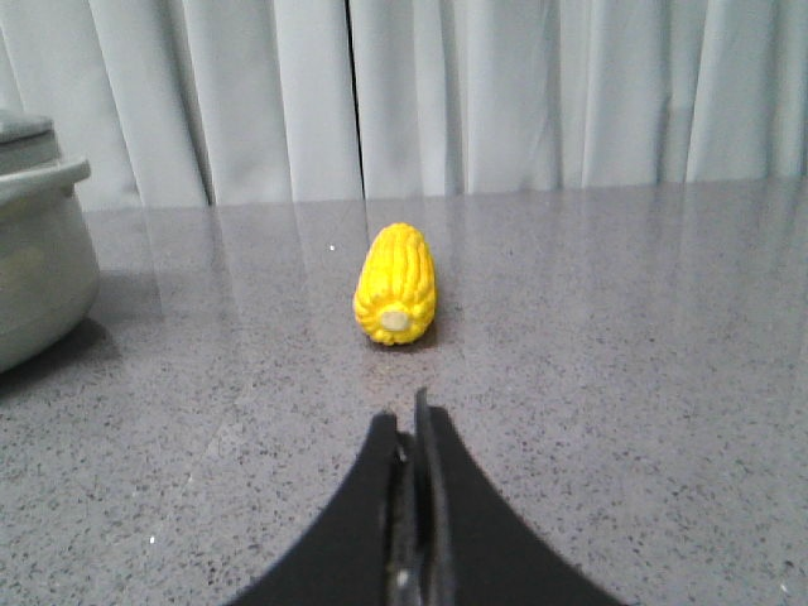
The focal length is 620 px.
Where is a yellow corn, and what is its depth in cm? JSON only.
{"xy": [397, 291], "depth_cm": 37.0}
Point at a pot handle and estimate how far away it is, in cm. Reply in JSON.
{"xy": [59, 173], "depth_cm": 34.5}
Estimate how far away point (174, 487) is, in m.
0.275
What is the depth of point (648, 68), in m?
0.698
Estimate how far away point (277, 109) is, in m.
0.757
